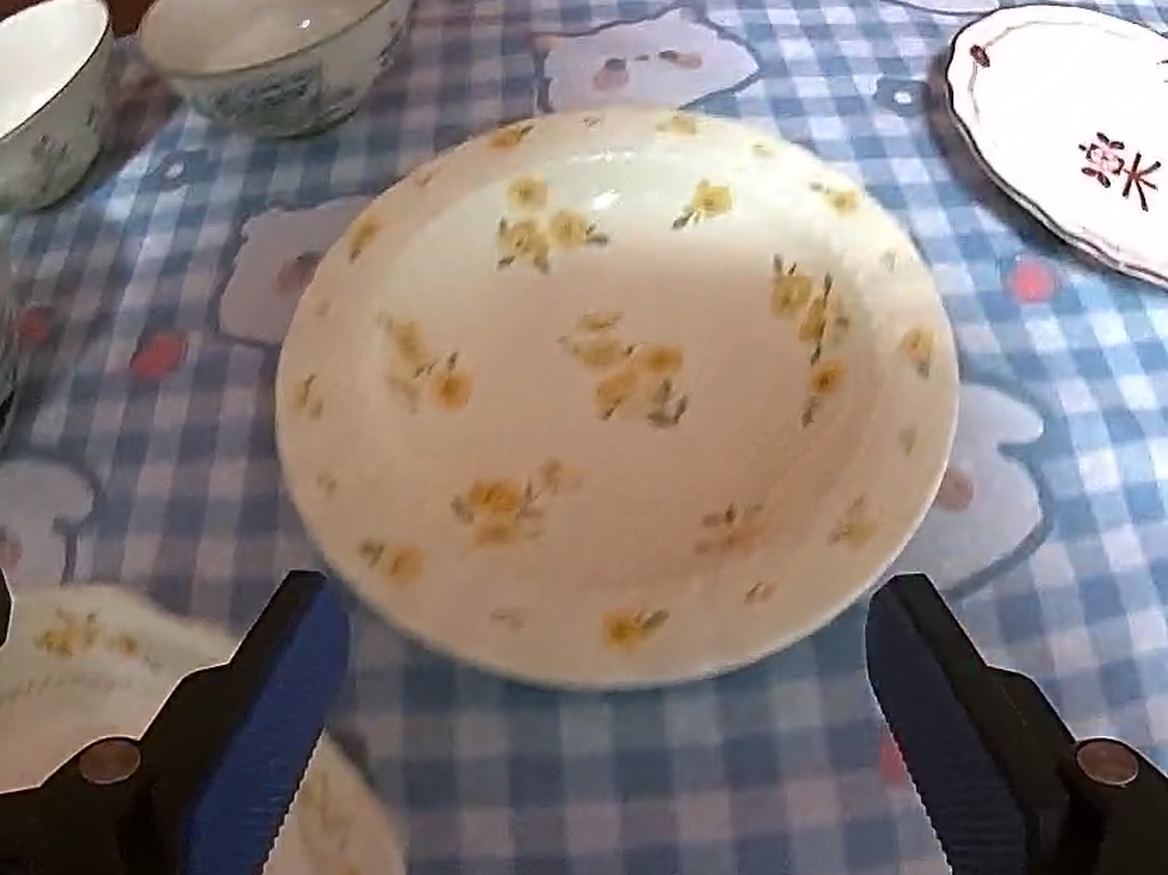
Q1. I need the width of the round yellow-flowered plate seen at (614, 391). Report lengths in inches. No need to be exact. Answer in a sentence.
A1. The estimated width of the round yellow-flowered plate seen at (614, 391) is 8 inches.

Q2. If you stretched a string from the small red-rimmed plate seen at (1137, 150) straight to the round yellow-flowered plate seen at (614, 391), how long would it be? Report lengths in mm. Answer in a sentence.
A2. From the small red-rimmed plate seen at (1137, 150) to the round yellow-flowered plate seen at (614, 391) it is 268 millimeters.

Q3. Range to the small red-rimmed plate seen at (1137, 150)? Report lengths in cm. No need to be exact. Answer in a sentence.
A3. From the viewpoint of this photo, the small red-rimmed plate seen at (1137, 150) is 33 centimeters away.

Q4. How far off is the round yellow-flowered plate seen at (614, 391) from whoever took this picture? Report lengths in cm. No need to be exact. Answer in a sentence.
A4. The round yellow-flowered plate seen at (614, 391) lies at roughly 28 centimeters from the camera.

